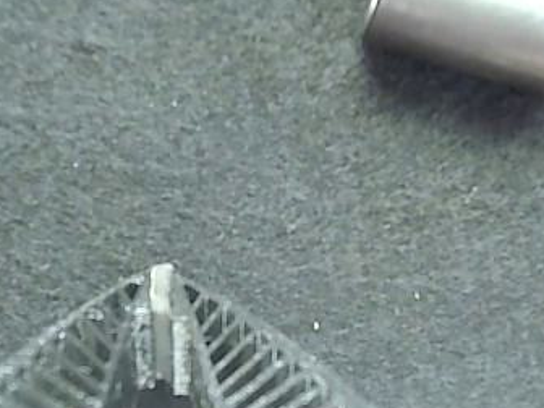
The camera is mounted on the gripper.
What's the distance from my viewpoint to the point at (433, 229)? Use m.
0.136
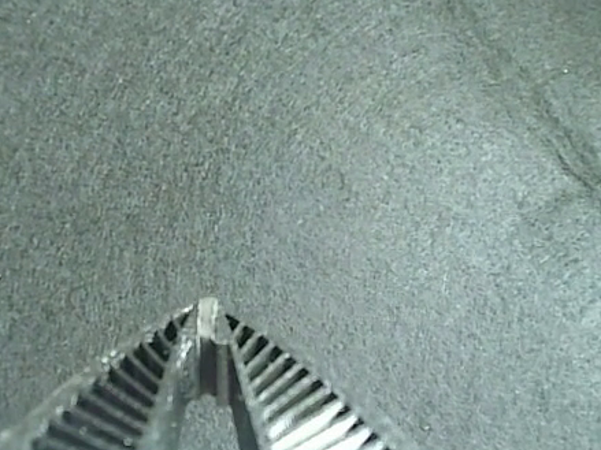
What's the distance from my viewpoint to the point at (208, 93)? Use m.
0.177
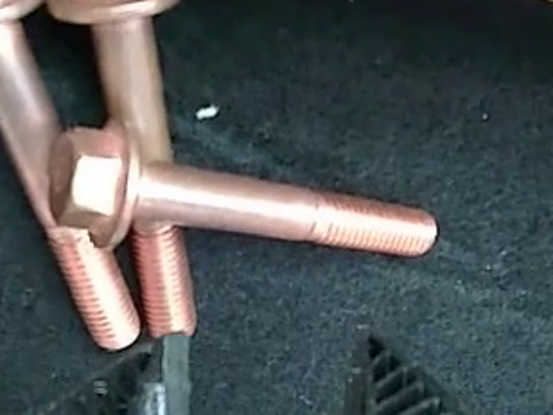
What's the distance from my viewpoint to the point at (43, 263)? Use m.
0.139
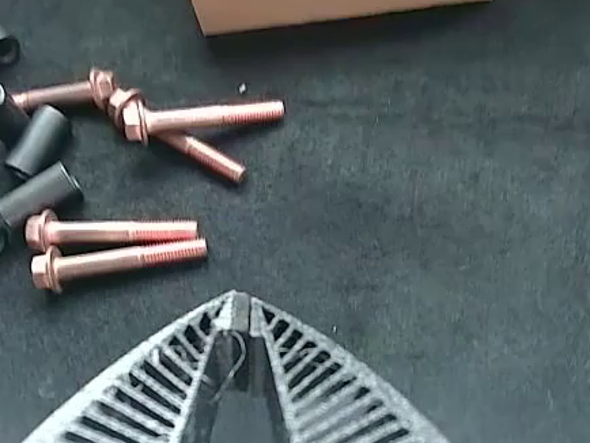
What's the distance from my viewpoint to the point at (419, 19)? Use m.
0.331
